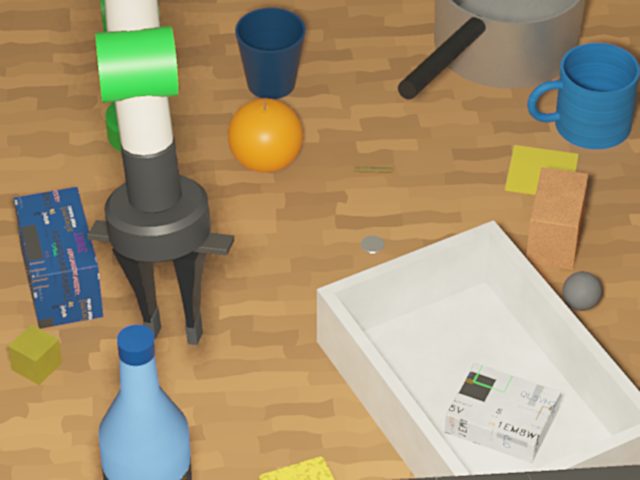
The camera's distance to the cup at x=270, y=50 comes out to 8 feet.
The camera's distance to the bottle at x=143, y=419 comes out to 6 feet.
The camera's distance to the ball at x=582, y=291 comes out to 7 feet.
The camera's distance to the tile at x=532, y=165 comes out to 8 feet.
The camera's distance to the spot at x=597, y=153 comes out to 8 feet.
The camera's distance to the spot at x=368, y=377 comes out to 7 feet.
